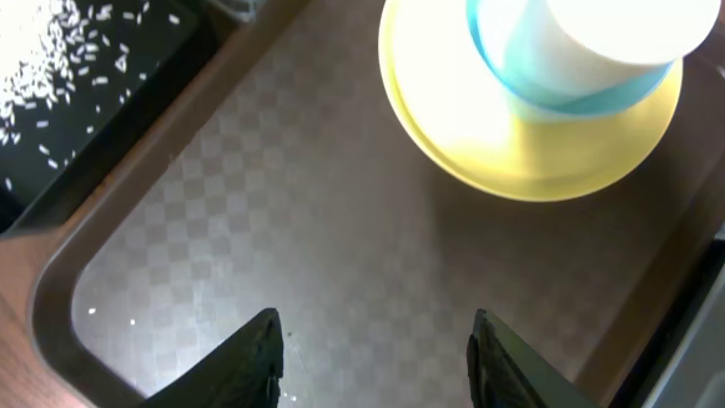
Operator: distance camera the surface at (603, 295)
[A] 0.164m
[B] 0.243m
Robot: B
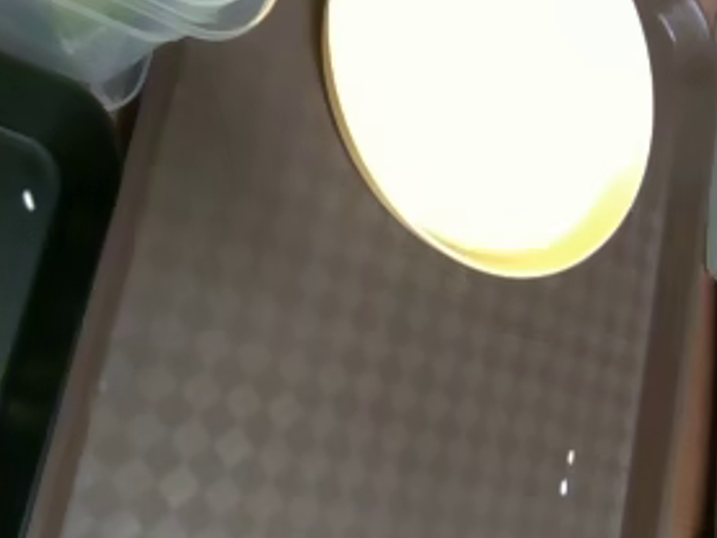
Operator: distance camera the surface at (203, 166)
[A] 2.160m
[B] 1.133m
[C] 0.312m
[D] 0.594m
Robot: C
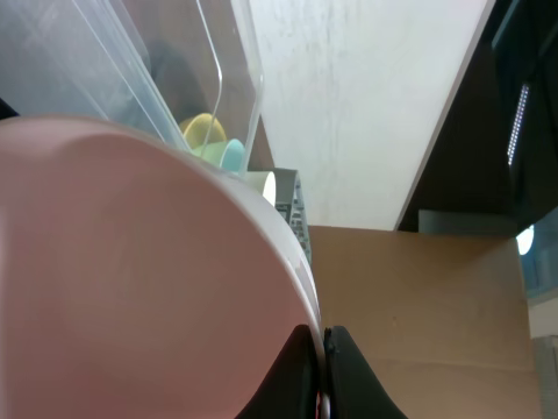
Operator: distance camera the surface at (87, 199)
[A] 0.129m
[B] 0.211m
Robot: A
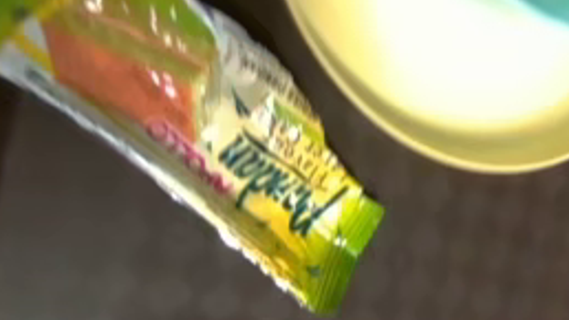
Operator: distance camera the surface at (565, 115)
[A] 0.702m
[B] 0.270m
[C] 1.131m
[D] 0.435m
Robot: B
